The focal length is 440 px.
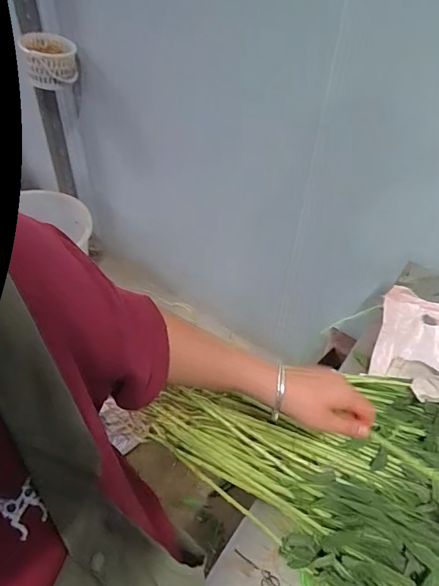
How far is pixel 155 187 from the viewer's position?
5.317ft

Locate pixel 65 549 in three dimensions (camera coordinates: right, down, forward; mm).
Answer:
(-79, 131, 222)

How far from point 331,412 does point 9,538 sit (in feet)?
1.141

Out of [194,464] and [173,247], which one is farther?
[173,247]

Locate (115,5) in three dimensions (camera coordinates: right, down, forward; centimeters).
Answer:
(-29.7, -82.0, 124.4)

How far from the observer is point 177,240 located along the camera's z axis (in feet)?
5.653

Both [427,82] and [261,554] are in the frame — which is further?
[427,82]

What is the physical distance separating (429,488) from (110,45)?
143.5 centimetres

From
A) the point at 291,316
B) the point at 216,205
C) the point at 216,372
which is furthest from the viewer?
the point at 291,316

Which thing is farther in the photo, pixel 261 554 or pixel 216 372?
pixel 261 554

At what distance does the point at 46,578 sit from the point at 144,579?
7.5cm

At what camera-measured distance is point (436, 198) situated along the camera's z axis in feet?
3.341

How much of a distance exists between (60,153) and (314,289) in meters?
1.108

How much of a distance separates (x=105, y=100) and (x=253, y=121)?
2.129 ft

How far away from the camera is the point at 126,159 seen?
5.274 feet

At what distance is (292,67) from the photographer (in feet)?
2.876

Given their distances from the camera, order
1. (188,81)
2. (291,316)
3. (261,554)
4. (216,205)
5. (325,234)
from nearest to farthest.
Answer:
(261,554)
(188,81)
(325,234)
(216,205)
(291,316)

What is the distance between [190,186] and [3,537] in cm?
140.7

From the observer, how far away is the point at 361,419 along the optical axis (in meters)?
0.492

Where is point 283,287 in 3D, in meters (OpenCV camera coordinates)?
(0.238, -0.020, 1.622)

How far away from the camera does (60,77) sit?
4.437ft

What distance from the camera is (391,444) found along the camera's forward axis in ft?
2.249

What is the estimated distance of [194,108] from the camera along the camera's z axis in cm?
125.7
